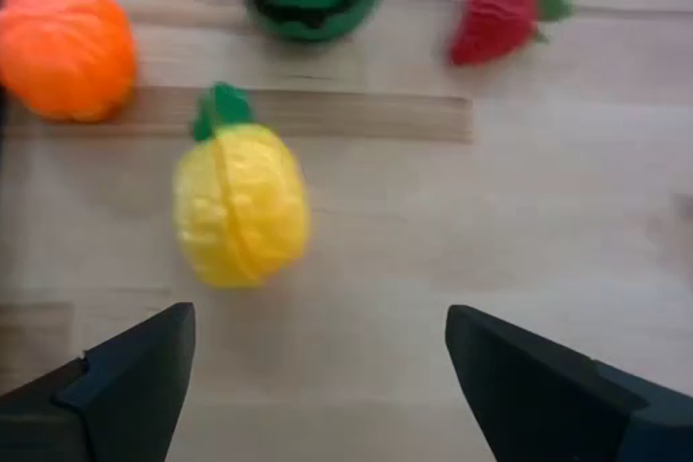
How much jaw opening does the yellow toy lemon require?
4.6 cm
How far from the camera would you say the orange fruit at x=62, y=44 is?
15.2 cm
